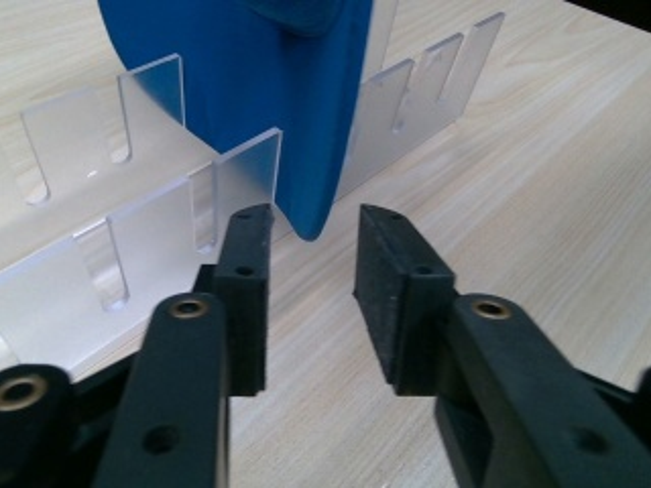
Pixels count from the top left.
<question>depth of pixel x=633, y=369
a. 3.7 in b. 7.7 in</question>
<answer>b</answer>
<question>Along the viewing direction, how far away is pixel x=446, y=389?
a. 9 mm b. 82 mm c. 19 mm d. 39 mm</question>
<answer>b</answer>
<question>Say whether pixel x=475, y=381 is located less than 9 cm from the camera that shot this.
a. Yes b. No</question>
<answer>a</answer>
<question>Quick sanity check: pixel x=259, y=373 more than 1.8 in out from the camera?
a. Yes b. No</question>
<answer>a</answer>
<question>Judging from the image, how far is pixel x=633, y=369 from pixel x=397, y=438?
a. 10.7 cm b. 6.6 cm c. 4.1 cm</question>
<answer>a</answer>
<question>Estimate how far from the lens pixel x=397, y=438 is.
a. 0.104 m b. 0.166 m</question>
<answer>b</answer>
